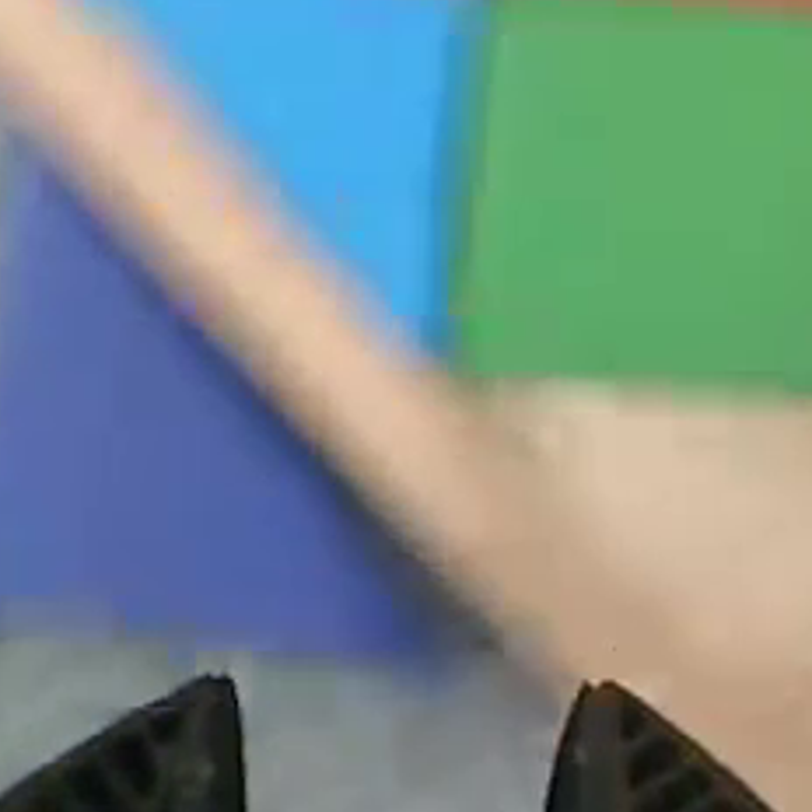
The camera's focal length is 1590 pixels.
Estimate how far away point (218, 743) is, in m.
0.118
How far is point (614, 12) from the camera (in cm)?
13.8
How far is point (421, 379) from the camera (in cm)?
14.8
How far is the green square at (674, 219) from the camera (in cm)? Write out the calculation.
True size ≈ 3.4 cm
Edge pixels: (661, 378), (694, 2)
Apparent size = √((694 − 661)² + (378 − 2)²) = 377 px
Depth = focal length × true size / apparent size = 1590 × 3.4 / 377 = 14.3 cm
